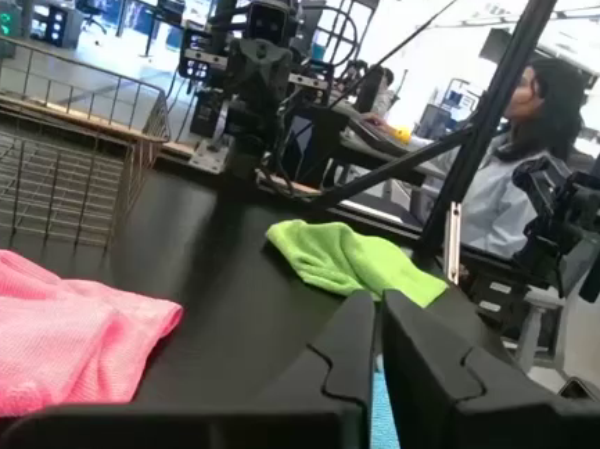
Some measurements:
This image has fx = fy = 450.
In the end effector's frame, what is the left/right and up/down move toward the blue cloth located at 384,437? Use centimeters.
1.9 cm to the right and 16.3 cm down
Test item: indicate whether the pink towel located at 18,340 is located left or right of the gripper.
Left
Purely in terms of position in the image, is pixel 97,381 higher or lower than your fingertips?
Lower
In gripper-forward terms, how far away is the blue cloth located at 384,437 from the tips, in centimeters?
Approximately 12.7 cm
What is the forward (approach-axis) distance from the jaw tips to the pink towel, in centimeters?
Approximately 14.7 cm
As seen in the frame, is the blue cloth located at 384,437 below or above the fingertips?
Below
